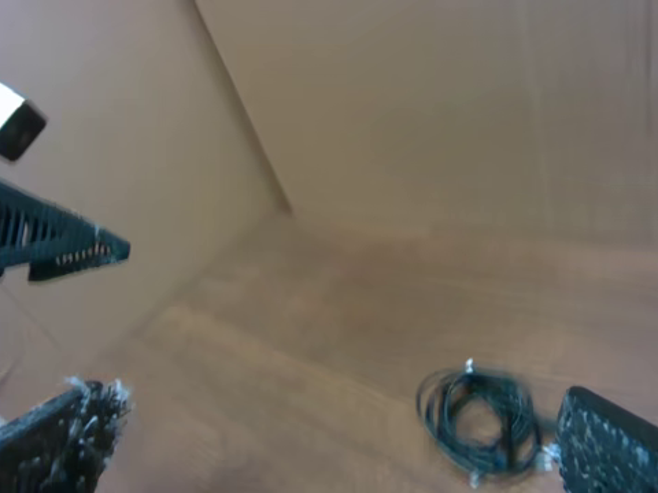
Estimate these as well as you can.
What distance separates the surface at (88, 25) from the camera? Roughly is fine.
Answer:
0.85 meters
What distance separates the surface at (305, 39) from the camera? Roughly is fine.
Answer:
0.81 meters
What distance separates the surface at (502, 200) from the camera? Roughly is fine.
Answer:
0.74 meters
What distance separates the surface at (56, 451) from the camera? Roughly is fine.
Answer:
0.07 meters
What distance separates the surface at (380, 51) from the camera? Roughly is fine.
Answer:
0.73 meters
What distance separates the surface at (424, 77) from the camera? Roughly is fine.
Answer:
0.70 meters
